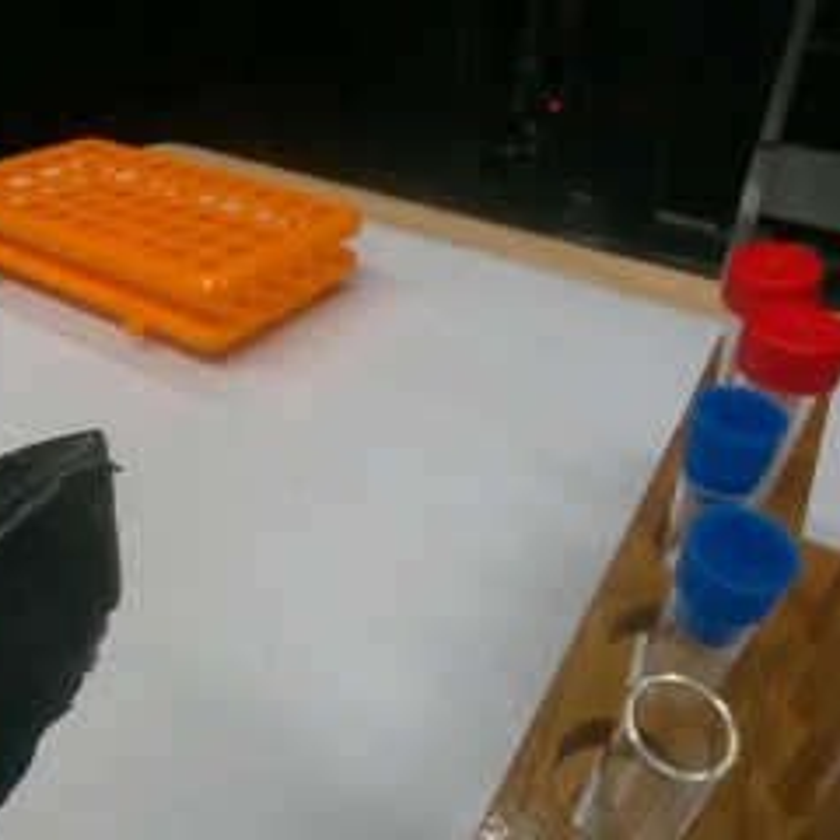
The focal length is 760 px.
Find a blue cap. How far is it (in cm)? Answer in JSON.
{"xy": [740, 425], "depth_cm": 13.7}
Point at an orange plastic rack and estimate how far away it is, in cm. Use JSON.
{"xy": [194, 250], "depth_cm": 38.5}
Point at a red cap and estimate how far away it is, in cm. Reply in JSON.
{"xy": [792, 348], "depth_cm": 14.7}
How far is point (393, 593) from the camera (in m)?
0.264
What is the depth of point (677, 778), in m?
0.099
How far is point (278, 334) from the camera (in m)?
0.409
